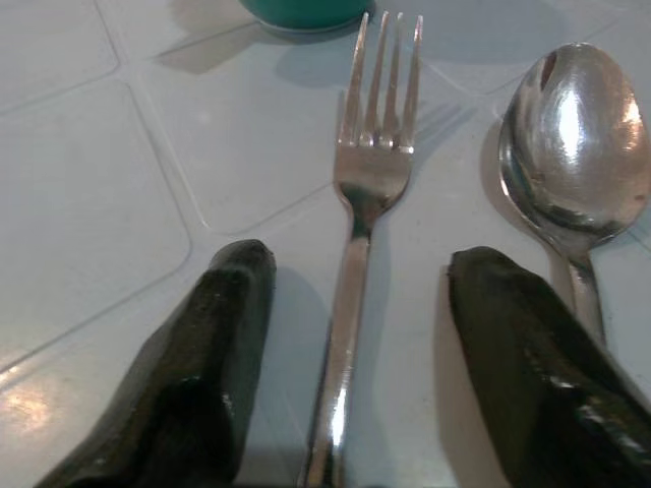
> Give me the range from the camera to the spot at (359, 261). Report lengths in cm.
10.7cm
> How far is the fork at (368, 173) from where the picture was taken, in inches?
4.9in
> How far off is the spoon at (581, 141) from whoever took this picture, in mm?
114mm
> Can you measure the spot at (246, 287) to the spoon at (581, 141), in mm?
100mm
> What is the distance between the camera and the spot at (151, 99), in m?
0.156m
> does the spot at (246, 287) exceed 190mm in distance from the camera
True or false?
false
